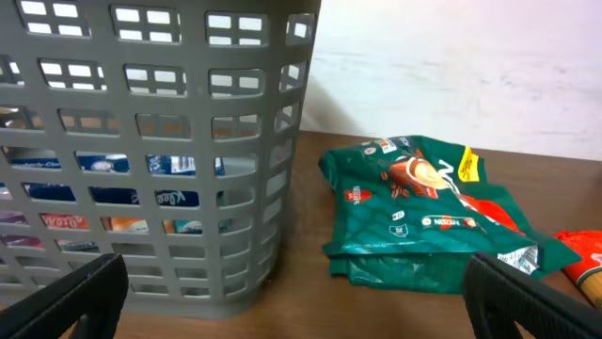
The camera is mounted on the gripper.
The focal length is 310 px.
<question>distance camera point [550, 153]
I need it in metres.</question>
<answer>0.598 m</answer>
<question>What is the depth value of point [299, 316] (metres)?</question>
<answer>0.271 m</answer>
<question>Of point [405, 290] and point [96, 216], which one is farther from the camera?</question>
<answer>point [405, 290]</answer>
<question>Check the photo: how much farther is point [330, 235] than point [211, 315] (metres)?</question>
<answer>0.101 m</answer>
